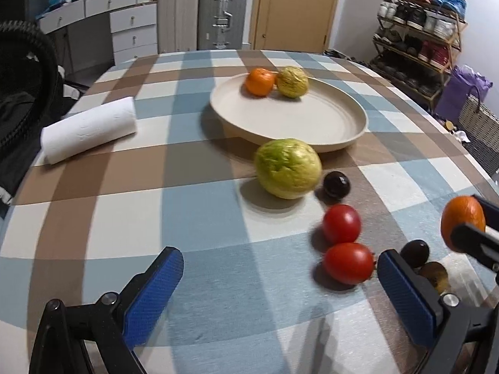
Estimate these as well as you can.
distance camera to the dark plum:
22.3 cm
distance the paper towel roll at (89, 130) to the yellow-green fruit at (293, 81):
30.6 cm
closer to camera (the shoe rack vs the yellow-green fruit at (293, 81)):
the yellow-green fruit
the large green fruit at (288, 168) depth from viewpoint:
19.4 cm
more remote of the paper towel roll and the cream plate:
the cream plate
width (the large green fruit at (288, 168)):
5.9 cm
